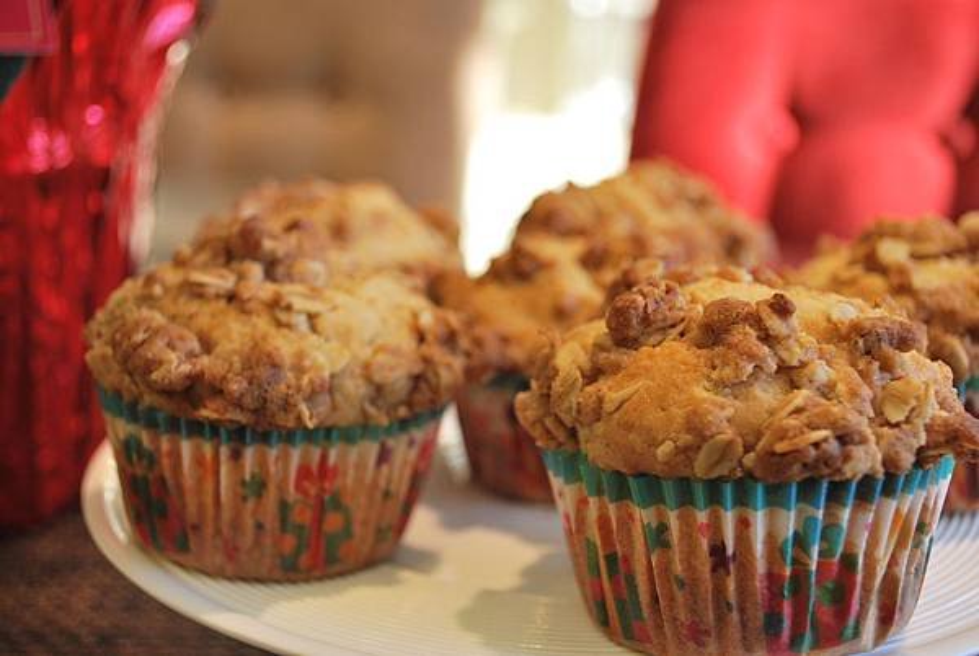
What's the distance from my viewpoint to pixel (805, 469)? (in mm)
328 mm from the camera.

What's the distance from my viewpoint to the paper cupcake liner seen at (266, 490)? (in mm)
391 mm from the camera.

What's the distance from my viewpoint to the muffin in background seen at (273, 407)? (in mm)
375 mm from the camera.

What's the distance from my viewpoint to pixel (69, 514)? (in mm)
444 mm from the camera.

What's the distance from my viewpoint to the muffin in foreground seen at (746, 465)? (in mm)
331 mm from the camera.

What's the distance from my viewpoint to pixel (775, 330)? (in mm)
339 mm from the camera.

